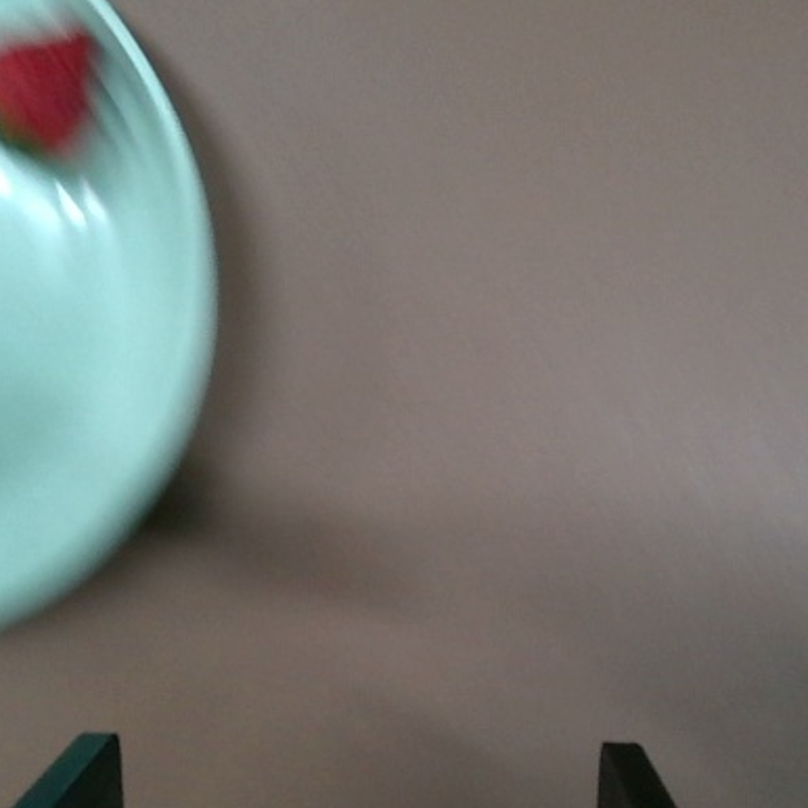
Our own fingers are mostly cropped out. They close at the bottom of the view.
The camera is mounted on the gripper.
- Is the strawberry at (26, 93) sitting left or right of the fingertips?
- Left
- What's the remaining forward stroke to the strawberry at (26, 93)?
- 0.044 metres
